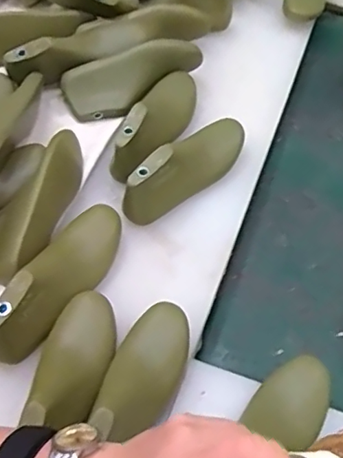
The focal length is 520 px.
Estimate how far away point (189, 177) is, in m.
0.689
